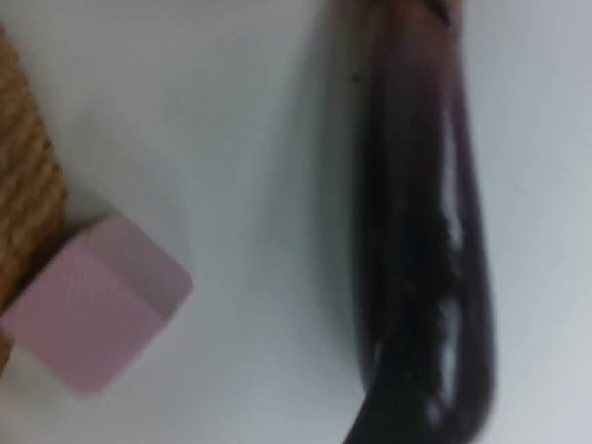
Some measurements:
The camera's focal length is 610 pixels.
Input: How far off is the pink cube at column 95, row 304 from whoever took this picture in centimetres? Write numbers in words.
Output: Seventeen centimetres.
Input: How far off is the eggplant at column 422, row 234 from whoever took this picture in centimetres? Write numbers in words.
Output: Seventeen centimetres.
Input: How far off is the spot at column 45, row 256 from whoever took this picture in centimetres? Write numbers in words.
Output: Nineteen centimetres.
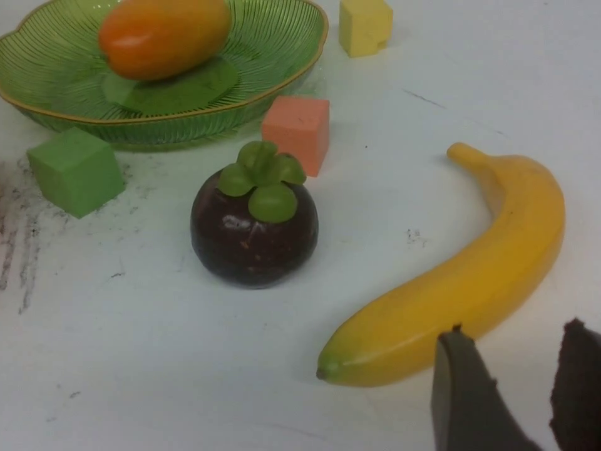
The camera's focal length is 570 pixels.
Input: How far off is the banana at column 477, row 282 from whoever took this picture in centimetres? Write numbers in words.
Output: Twenty-five centimetres.
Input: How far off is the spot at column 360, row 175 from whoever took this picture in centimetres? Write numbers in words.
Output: Thirty-six centimetres.
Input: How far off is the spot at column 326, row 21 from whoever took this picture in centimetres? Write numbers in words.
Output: Forty-three centimetres.
